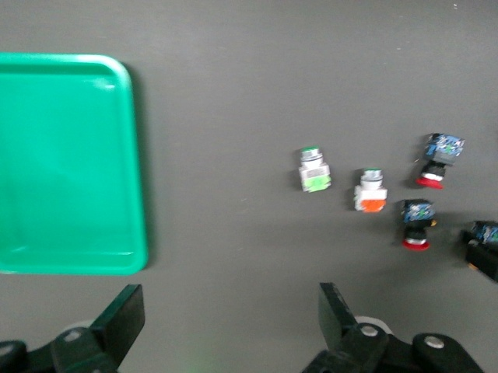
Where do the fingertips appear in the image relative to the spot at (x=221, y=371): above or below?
above
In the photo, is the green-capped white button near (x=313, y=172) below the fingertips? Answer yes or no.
no
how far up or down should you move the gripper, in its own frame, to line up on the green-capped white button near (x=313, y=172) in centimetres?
6.4 cm up
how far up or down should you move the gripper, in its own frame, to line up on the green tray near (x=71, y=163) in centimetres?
7.6 cm up
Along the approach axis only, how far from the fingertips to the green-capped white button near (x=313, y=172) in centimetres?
27.7 cm
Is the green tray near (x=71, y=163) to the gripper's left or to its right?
left
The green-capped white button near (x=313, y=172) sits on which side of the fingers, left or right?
right
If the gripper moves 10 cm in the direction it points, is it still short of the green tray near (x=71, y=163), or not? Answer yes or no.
yes
